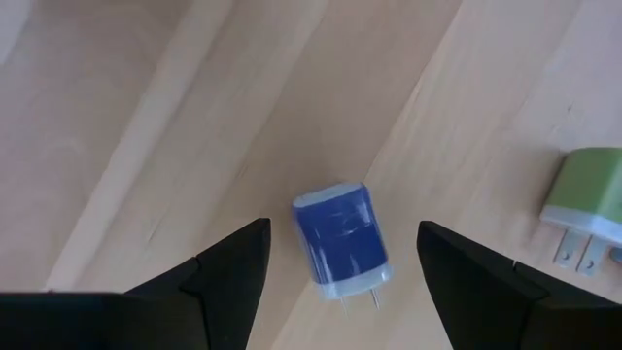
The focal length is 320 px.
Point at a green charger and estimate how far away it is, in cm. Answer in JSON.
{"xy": [587, 202], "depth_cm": 12.3}
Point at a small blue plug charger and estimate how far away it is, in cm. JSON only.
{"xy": [341, 239], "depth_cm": 10.5}
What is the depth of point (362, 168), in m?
0.132
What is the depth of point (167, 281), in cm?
6.4
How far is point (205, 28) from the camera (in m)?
0.120
